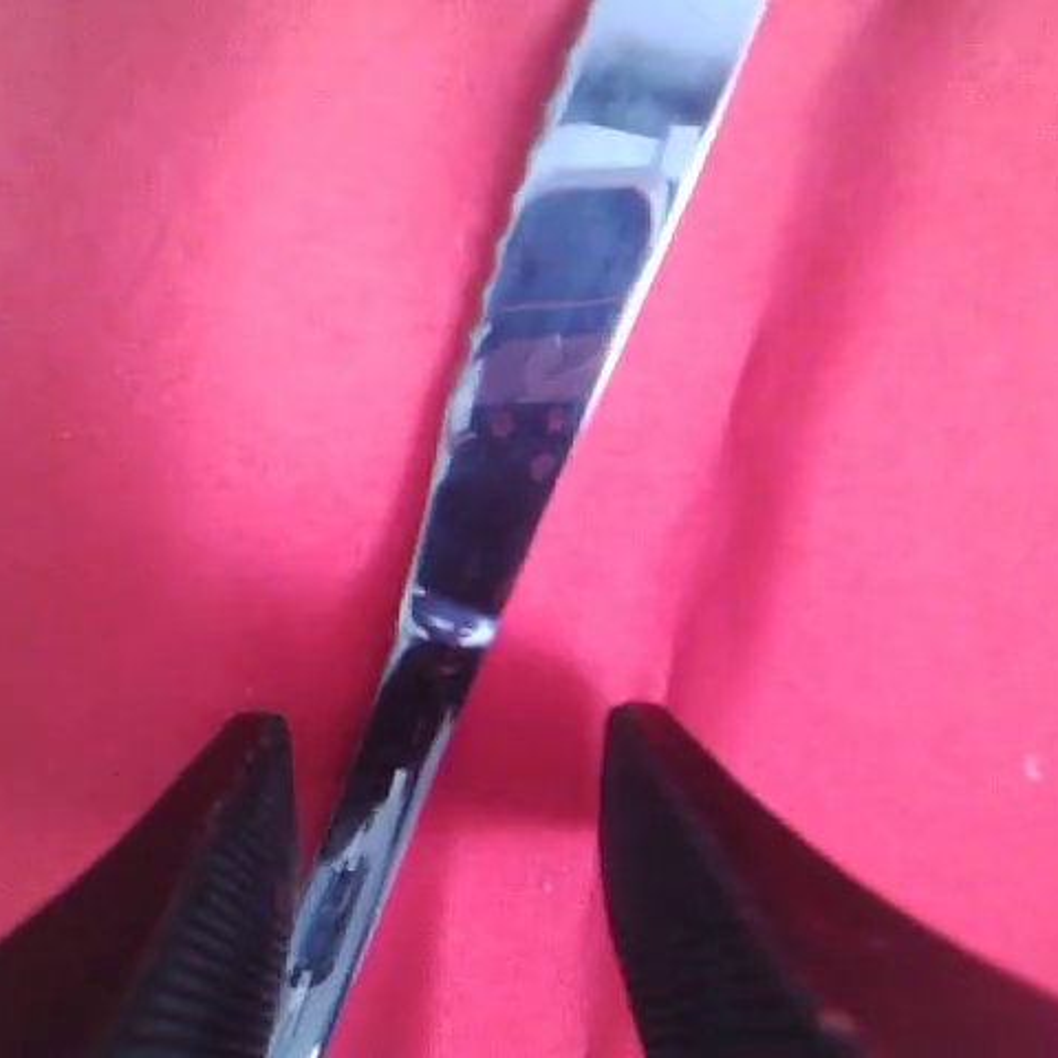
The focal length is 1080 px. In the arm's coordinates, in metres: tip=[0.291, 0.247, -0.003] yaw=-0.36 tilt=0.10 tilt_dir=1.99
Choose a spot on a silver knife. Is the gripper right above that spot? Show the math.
Silver knife: at (653, 65)
Spot straight below the gripper: (447, 779)
Offset right in the picture ≈ 0.017 m
Offset up in the picture ≈ 0.076 m
Picture right, in the arm's axes = (cos(yaw), sin(yaw)) = (cos(-0.36), sin(-0.36)) = (0.936, -0.352)
Picture up, in the arm's axes = (-sin(yaw), cos(yaw)) = (0.352, 0.936)
Move = offset right · picture right + offset up · picture up = 0.017 · (0.936, -0.352) + 0.076 · (0.352, 0.936) = (0.043, 0.065) m
New position = tip + move = (0.291, 0.247) + (0.043, 0.065) = (0.334, 0.312) m
Length of the move = √(0.043² + 0.065²) = 0.078 m
Lined up (within 0.02 m)? 0.078 ≥ 0.02, so no
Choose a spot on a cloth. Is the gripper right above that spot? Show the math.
Cloth: at (106, 281)
Spot straight below the gripper: (447, 779)
Offset right in the picture ≈ -0.038 m
Offset up in the picture ≈ 0.053 m
Picture right, in the arm's axes = (cos(yaw), sin(yaw)) = (cos(-0.36), sin(-0.36)) = (0.936, -0.352)
Picture up, in the arm's axes = (-sin(yaw), cos(yaw)) = (0.352, 0.936)
Move = offset right · picture right + offset up · picture up = -0.038 · (0.936, -0.352) + 0.053 · (0.352, 0.936) = (-0.017, 0.063) m
New position = tip + move = (0.291, 0.247) + (-0.017, 0.063) = (0.274, 0.310) m
Length of the move = √((-0.017)² + 0.063²) = 0.065 m
Lined up (within 0.02 m)? 0.065 ≥ 0.02, so no
